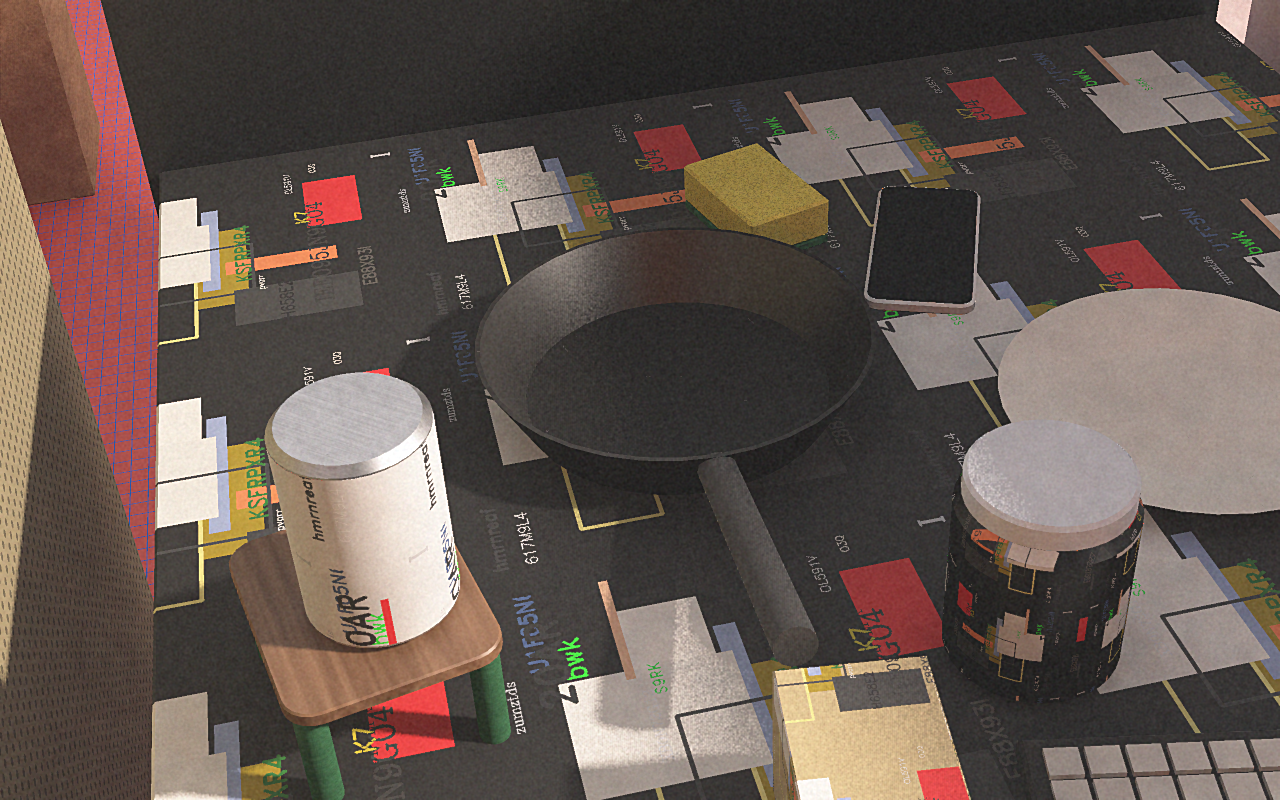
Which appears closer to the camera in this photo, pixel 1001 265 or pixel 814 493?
pixel 814 493

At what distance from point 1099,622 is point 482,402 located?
1.353ft

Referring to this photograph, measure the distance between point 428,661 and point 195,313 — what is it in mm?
449

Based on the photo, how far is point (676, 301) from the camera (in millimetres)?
1098

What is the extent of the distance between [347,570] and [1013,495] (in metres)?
0.302

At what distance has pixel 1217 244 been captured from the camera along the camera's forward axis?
1127mm

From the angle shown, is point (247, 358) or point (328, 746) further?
point (247, 358)

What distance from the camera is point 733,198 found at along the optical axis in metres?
1.140

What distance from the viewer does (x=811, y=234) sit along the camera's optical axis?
1142mm

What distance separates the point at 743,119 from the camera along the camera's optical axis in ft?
4.268

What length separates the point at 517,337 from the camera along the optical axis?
104.3 centimetres

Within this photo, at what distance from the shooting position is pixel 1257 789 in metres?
0.745

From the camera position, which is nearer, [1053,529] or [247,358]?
[1053,529]

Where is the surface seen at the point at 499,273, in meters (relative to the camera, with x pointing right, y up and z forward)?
(-0.096, 0.087, 1.144)

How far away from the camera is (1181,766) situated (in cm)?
75.8

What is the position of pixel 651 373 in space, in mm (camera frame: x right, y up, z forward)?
(7, 16, 1037)

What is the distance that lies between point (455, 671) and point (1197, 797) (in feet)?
1.107
